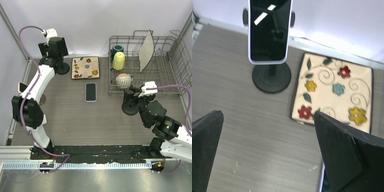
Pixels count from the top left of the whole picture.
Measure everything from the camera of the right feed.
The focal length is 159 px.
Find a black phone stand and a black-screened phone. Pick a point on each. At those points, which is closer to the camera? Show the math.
Black phone stand: at (271, 77), depth ≈ 43.8 cm
Black-screened phone: at (269, 30), depth ≈ 27.5 cm
Depths: 27.5 < 43.8
Closer to the camera: black-screened phone
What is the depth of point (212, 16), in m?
0.527
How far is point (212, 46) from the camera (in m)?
0.482
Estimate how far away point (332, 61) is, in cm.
46.4
